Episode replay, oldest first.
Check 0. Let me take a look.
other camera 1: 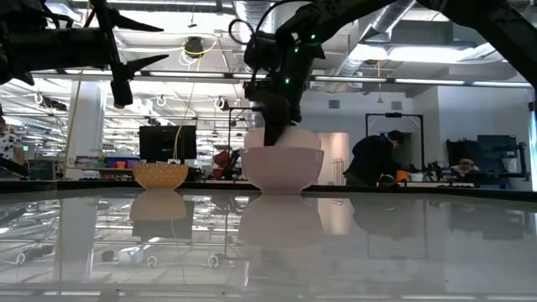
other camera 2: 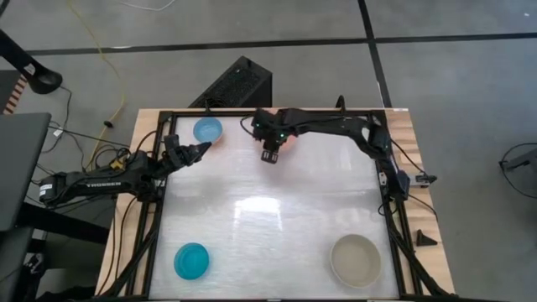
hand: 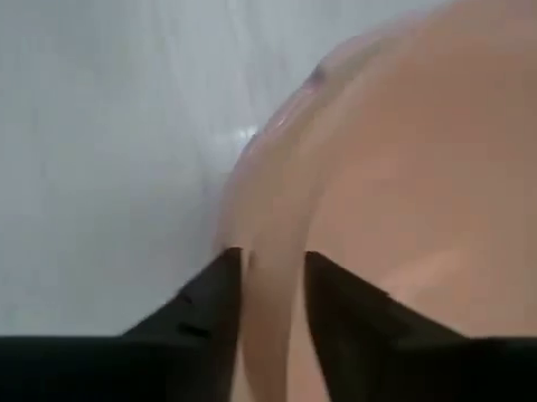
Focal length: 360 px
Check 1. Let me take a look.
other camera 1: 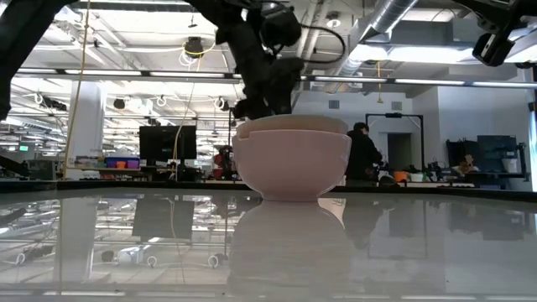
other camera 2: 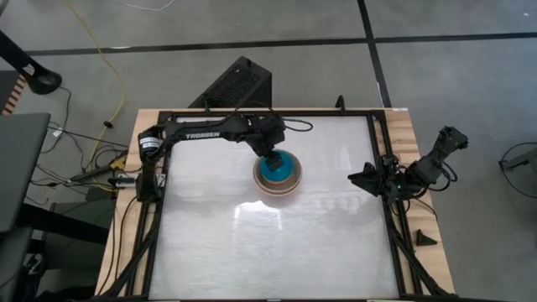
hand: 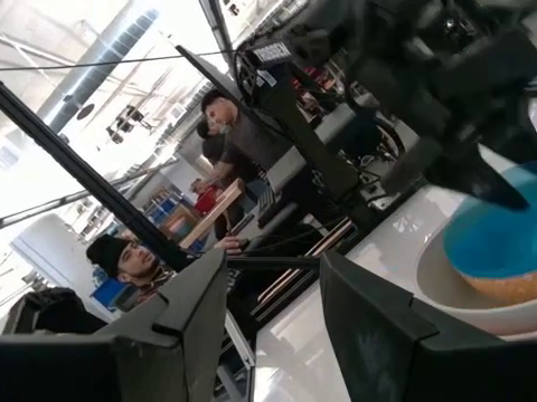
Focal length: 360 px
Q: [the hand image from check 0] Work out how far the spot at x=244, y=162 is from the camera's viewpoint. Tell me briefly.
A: Maybe 16.6cm.
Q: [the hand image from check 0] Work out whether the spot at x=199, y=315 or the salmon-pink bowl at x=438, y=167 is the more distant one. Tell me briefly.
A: Farther: the salmon-pink bowl at x=438, y=167
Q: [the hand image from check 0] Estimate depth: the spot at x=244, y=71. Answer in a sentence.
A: The camera is 16.5cm from the spot at x=244, y=71.
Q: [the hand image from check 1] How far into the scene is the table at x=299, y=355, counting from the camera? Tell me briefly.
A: Depth: 58.4cm.
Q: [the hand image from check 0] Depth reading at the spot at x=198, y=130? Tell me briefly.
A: Estimated at 16.2cm.
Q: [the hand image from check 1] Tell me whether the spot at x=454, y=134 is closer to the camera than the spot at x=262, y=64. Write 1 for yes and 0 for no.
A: 1
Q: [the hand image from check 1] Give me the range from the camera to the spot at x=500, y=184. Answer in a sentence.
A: I'd estimate 30.8cm.
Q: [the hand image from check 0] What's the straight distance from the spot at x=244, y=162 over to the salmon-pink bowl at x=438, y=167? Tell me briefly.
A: Straight line: 8.0cm.
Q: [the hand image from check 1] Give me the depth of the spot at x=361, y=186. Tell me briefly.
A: Somewhere near 79.4cm.
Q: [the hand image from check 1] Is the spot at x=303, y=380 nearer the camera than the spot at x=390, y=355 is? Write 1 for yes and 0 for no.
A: 0
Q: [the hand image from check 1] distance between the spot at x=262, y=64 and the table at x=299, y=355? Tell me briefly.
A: Around 46.2cm.
